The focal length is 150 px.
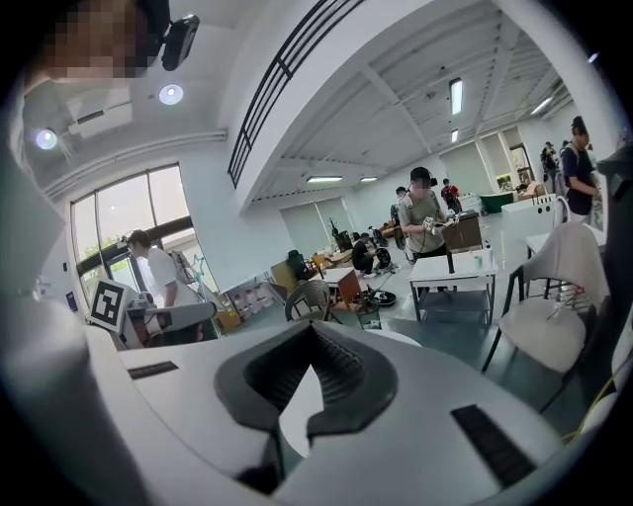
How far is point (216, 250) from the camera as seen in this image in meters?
3.428

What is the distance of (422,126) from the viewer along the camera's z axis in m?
2.408

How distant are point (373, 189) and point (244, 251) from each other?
510.2 centimetres

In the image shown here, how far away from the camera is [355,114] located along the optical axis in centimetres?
183.3

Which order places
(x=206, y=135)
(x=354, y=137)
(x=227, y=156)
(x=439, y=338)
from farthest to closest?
1. (x=227, y=156)
2. (x=206, y=135)
3. (x=354, y=137)
4. (x=439, y=338)

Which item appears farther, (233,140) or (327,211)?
(327,211)

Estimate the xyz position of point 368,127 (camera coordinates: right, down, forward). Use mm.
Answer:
(1044, -2274, 2325)

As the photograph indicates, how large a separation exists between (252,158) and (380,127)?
2.553 meters

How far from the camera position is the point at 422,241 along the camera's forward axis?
1.486 m

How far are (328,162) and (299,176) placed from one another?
83.6 centimetres

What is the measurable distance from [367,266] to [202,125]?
5.812 meters

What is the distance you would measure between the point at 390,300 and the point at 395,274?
42.98 inches

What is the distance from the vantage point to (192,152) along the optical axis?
3146 mm

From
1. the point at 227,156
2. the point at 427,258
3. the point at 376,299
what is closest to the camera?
the point at 427,258

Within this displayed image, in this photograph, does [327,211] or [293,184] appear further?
[327,211]

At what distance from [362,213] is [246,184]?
5.020 meters

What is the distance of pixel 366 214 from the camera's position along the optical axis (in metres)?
6.310

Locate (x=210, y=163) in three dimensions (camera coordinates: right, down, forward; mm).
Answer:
(-2987, -2391, 3465)

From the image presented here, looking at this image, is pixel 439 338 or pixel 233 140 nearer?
pixel 439 338

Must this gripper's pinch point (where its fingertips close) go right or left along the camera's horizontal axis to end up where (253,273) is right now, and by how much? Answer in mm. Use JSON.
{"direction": "left", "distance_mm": 1634}

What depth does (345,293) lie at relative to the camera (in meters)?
1.924

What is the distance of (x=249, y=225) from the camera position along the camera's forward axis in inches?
157.45

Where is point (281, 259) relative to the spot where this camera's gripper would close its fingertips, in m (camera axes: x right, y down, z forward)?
(-0.968, 0.336, 4.289)

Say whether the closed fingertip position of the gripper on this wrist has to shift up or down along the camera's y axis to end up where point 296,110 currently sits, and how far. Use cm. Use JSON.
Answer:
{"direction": "up", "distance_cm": 155.5}

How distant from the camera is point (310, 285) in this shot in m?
1.530

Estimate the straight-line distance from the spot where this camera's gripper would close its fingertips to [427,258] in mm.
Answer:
1661

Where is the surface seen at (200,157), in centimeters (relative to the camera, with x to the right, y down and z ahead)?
(-326.3, -255.4, 329.2)
